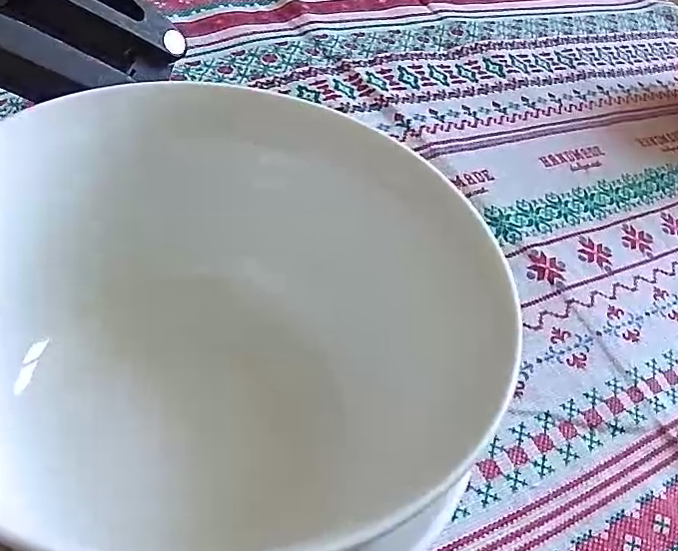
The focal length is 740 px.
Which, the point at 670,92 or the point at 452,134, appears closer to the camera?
the point at 452,134

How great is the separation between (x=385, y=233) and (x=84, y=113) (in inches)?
2.46

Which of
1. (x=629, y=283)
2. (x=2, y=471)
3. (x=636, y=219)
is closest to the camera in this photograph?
(x=2, y=471)

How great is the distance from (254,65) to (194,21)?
46 mm

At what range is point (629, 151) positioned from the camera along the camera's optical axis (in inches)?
13.28

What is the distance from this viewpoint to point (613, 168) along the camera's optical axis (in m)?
0.324

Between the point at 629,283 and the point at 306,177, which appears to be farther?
the point at 629,283

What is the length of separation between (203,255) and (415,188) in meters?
0.046

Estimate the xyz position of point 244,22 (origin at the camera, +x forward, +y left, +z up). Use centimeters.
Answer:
(34.8, 4.2, 12.4)

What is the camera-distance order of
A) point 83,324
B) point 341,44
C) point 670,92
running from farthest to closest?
point 670,92, point 341,44, point 83,324

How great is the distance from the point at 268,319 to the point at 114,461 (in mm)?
42

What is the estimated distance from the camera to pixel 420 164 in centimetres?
13.6

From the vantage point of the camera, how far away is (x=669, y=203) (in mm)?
318

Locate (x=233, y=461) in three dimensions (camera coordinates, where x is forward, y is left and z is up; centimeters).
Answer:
(13.0, 1.9, -3.3)

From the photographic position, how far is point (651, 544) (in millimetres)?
202

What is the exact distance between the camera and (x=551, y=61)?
1.250 ft

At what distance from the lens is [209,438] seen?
0.133m

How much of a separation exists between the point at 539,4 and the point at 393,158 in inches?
13.60

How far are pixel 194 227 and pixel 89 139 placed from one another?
0.028 m

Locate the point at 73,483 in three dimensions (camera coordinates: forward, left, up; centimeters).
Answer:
(11.9, 4.5, -3.6)

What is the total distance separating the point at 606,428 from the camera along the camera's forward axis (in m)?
0.229

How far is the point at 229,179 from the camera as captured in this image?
149 millimetres

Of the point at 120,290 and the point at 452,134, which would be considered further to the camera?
the point at 452,134
